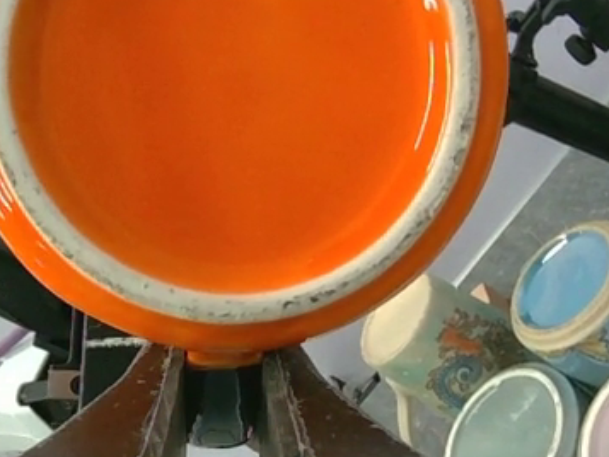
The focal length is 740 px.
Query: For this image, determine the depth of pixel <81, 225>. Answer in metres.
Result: 0.103 metres
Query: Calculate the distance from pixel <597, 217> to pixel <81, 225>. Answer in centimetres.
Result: 58.2 centimetres
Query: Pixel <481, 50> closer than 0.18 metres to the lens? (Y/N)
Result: Y
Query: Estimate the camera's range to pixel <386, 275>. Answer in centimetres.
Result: 11.0 centimetres
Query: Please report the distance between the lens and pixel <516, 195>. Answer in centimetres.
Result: 73.2 centimetres
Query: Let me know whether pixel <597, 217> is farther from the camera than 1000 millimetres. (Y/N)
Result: N
